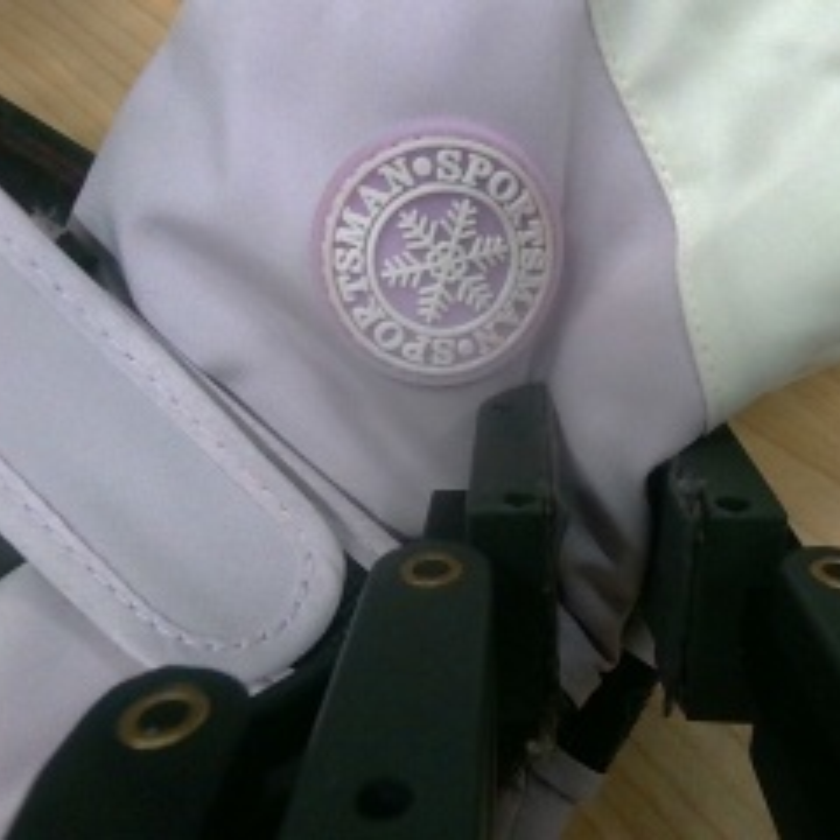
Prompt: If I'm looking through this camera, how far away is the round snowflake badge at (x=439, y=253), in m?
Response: 0.079 metres

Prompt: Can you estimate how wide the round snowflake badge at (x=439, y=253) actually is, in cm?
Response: 2.4 centimetres

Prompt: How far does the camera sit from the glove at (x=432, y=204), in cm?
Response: 7.8 centimetres

